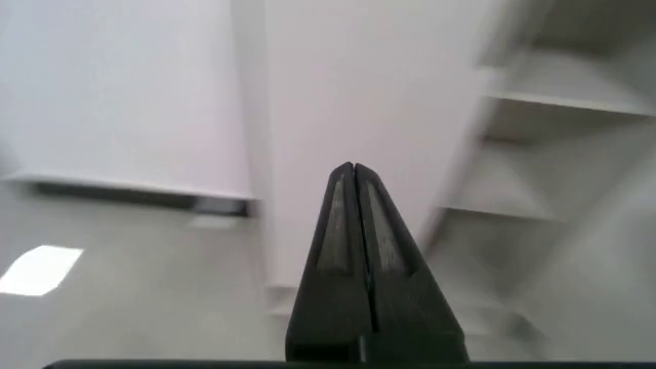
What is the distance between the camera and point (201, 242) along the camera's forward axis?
0.779 metres

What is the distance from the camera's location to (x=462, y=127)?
16.90 inches

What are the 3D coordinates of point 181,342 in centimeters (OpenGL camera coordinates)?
(-28.1, -29.8, -64.8)

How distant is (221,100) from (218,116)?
0.101 feet

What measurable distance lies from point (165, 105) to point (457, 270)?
2.036ft

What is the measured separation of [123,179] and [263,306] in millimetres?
380

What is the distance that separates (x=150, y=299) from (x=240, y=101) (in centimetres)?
46.9

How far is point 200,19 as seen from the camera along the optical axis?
0.432 m

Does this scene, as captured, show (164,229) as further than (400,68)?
Yes

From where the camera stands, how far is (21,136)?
0.577 meters

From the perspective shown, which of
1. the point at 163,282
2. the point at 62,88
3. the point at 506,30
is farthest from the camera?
the point at 163,282

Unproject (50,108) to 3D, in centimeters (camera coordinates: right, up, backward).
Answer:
(-44.4, 13.2, -53.3)

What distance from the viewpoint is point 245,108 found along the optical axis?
21.01 inches

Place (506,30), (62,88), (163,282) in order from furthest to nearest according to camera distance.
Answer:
(163,282) → (62,88) → (506,30)

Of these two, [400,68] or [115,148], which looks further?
[115,148]

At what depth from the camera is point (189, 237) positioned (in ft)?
2.579

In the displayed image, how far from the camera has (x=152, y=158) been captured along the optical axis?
609 mm

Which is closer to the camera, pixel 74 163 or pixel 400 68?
pixel 400 68

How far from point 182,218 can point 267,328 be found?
338mm

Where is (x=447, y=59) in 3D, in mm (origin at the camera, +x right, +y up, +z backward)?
(134, 145, -370)

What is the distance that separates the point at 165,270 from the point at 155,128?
0.341 m

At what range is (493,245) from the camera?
27.88 inches

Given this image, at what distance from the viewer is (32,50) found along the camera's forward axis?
1.527ft
